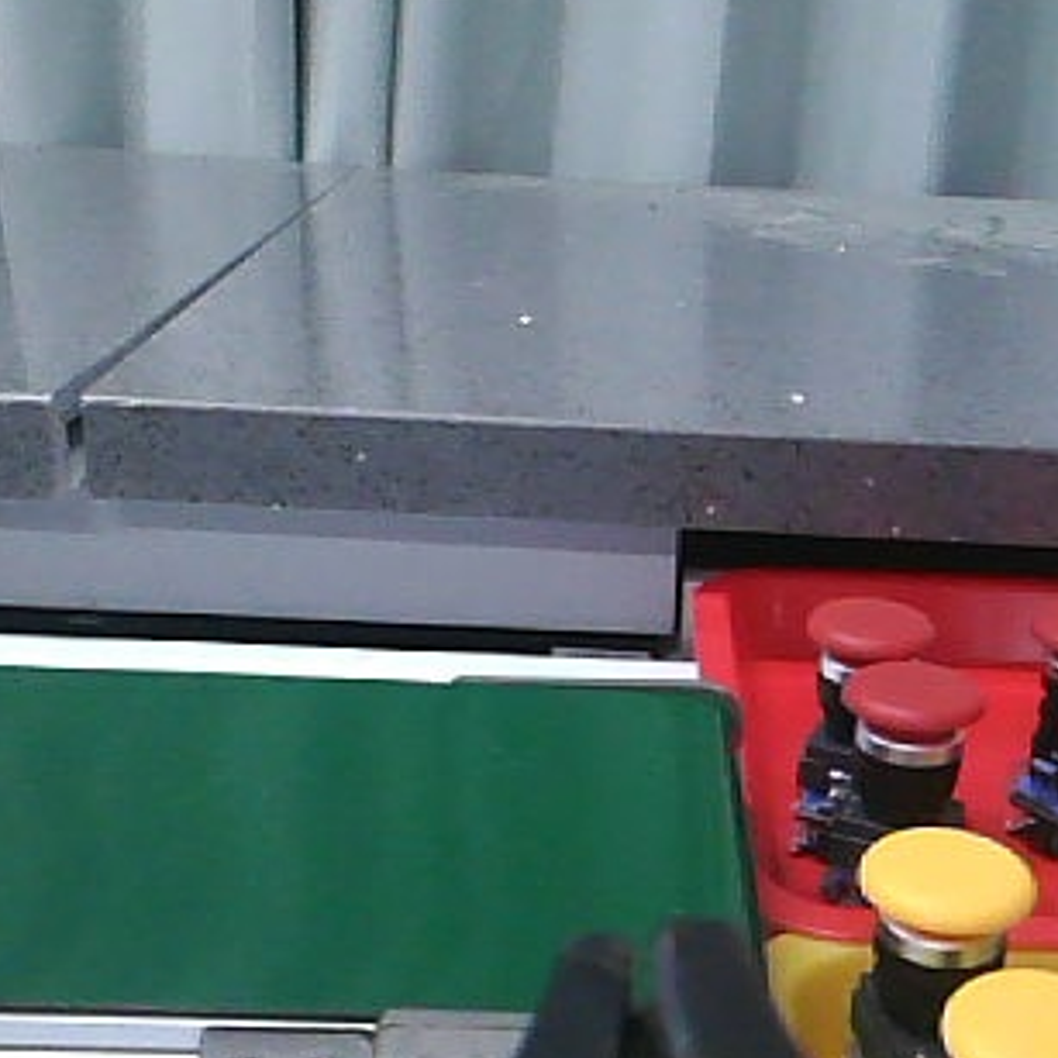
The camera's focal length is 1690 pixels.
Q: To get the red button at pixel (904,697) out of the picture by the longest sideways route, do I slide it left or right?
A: left
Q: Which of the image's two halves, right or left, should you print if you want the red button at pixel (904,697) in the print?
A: right
